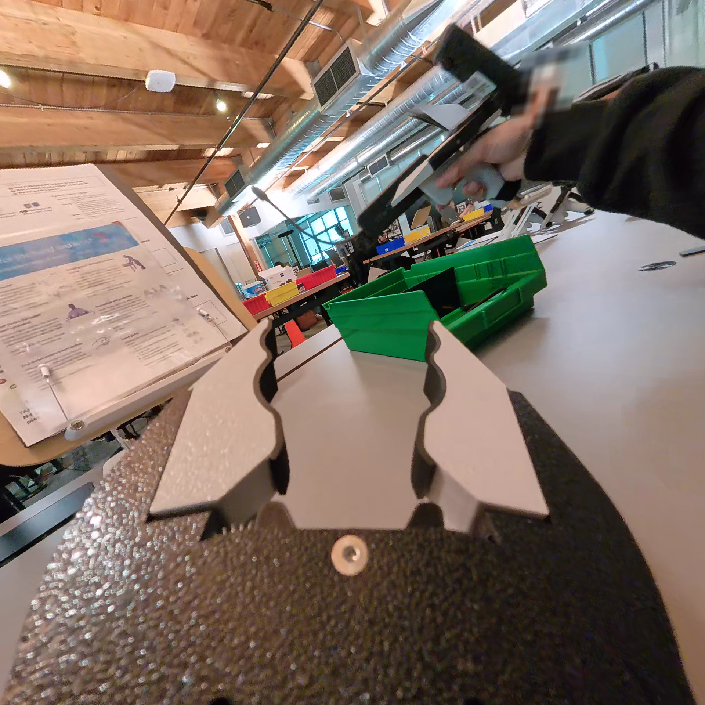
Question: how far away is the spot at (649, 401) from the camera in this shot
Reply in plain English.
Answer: The distance from the camera to the spot at (649, 401) is 206 millimetres.

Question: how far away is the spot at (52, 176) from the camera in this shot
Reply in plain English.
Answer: The distance from the camera to the spot at (52, 176) is 492 millimetres.

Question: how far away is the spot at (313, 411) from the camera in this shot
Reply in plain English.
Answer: The distance from the camera to the spot at (313, 411) is 394 millimetres.

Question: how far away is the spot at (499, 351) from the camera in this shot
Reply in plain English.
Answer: The distance from the camera to the spot at (499, 351) is 351 millimetres.

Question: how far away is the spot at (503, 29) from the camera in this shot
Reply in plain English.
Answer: The distance from the camera to the spot at (503, 29) is 4089 millimetres.

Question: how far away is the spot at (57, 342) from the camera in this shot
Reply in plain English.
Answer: The distance from the camera to the spot at (57, 342) is 373 millimetres.

